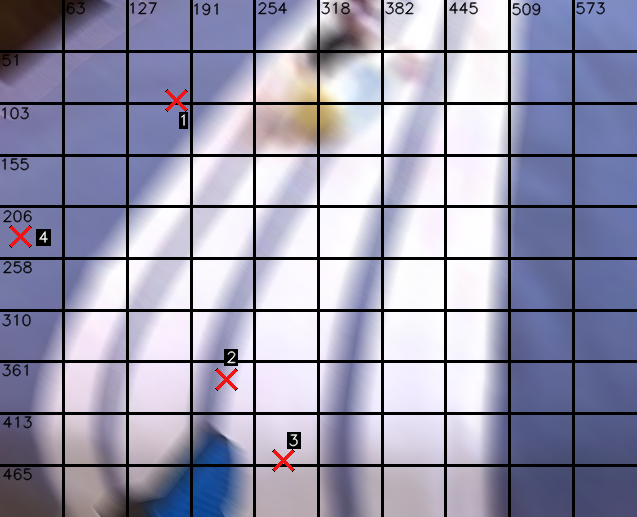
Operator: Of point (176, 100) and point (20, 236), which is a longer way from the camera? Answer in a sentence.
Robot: That's point (176, 100).
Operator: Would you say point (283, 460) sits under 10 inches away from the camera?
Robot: yes
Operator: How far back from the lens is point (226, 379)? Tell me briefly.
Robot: About 8.2 inches.
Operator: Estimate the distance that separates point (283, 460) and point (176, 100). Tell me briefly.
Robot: About 13.0 inches, straight-line.
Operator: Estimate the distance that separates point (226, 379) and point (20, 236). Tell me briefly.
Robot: Just about 9.4 inches.
